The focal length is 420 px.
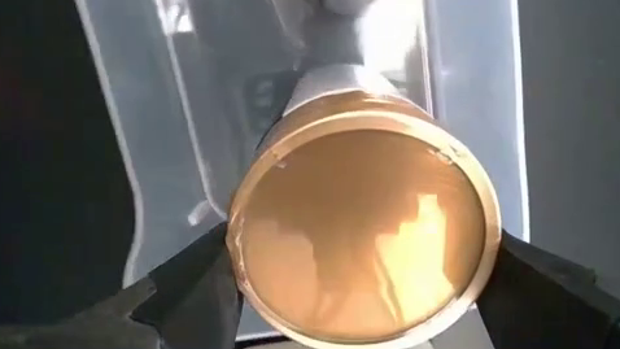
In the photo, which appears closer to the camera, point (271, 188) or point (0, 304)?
point (271, 188)

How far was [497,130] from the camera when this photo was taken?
8.29 inches

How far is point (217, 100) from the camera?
21.5 cm

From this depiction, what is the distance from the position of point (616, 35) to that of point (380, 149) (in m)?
0.184

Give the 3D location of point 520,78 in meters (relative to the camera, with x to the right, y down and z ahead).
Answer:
(0.104, -0.047, 0.203)

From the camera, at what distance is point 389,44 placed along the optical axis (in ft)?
0.667

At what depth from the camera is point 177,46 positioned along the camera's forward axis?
8.22 inches

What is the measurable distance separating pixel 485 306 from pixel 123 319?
0.075 meters

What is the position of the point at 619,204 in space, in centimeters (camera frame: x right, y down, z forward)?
(16.3, 1.6, 21.5)

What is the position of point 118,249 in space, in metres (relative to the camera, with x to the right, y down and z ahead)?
(-0.109, 0.043, 0.240)

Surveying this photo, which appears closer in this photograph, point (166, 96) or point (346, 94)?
point (346, 94)

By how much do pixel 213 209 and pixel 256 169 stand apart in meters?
0.151

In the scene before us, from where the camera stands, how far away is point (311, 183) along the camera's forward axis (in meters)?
0.086

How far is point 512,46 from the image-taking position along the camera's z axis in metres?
0.200

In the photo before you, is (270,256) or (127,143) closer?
(270,256)

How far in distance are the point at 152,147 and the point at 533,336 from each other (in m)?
0.198

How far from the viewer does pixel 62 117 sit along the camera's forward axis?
0.223 m

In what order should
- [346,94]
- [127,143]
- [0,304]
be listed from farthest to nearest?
1. [0,304]
2. [127,143]
3. [346,94]

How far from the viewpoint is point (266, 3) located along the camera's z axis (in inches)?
7.96

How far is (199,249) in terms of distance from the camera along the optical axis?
0.087 m

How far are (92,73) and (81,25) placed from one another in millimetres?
24

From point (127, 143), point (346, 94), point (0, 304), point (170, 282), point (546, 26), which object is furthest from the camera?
point (0, 304)

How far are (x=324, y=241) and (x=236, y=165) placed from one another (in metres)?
0.142
